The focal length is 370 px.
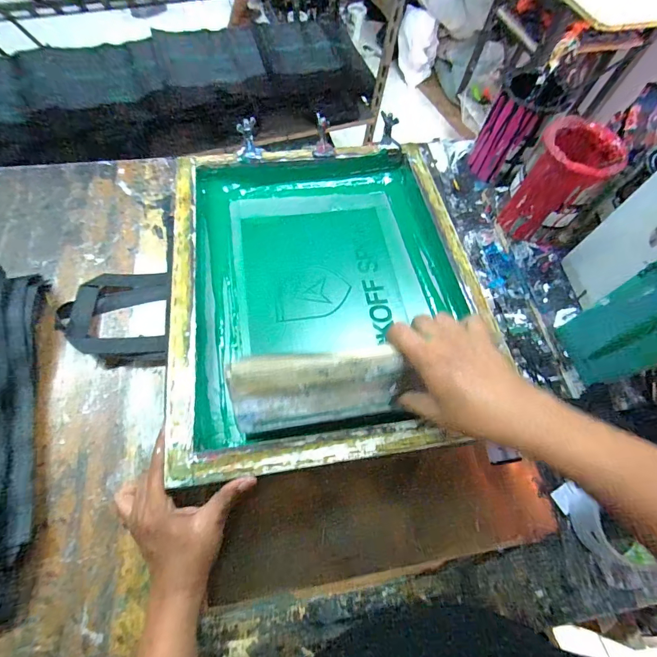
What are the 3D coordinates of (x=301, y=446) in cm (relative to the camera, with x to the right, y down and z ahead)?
(-2.8, 12.2, 38.6)

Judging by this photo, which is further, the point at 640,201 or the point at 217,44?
the point at 217,44

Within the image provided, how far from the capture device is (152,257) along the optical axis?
57.2 cm

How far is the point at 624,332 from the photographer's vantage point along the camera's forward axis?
432 millimetres

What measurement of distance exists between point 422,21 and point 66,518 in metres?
2.548

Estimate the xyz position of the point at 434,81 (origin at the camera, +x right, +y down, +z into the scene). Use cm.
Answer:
(61.3, -143.4, 216.8)

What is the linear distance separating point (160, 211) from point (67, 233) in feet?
0.479

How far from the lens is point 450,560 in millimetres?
425

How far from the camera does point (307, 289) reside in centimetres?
54.0

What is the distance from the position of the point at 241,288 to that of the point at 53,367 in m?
0.263

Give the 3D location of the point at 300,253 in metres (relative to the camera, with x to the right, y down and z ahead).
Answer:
(-0.044, -0.116, 0.576)

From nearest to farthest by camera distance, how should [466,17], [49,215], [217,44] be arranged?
[49,215], [217,44], [466,17]

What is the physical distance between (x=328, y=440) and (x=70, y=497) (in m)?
0.306

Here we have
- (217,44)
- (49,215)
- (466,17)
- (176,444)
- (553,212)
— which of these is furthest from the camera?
(466,17)

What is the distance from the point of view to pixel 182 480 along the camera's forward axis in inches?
14.19

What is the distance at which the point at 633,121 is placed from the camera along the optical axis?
1.742 feet

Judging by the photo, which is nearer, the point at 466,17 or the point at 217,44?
the point at 217,44

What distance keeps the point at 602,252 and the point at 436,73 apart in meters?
2.110

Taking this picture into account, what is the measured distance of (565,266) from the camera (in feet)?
1.897

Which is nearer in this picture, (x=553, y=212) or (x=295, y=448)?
(x=295, y=448)

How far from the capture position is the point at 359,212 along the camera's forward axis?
61.6 centimetres

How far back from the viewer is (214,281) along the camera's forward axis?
1.726 ft

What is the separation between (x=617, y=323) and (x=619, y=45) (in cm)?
165.0
